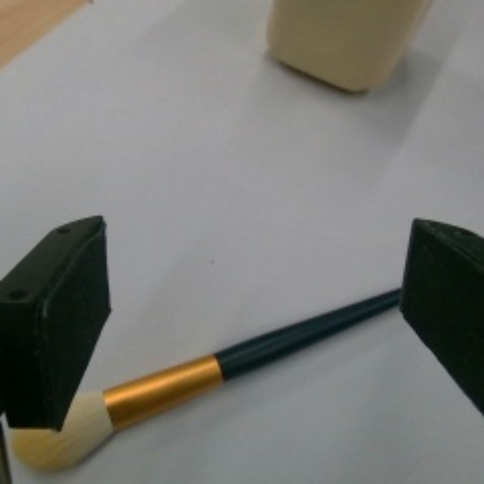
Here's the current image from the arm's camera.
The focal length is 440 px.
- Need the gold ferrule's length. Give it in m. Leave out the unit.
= 0.05
